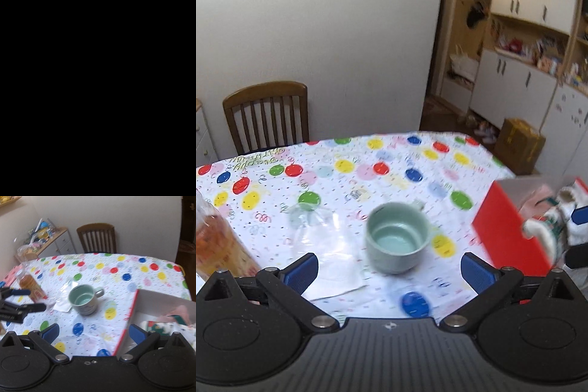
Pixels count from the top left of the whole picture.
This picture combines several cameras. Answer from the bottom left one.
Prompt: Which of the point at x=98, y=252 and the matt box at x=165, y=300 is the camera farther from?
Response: It would be the point at x=98, y=252.

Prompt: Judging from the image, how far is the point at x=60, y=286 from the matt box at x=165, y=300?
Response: Just about 46.2 cm.

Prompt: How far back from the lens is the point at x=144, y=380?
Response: About 3.6 cm.

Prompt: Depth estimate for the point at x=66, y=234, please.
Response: Estimated at 109.7 cm.

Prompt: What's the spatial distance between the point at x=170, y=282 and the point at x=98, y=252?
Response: Just about 109.4 cm.

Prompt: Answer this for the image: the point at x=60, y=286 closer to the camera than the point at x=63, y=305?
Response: No

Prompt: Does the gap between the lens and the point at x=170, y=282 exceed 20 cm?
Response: Yes

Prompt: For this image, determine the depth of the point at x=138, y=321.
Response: That's 33.1 cm.

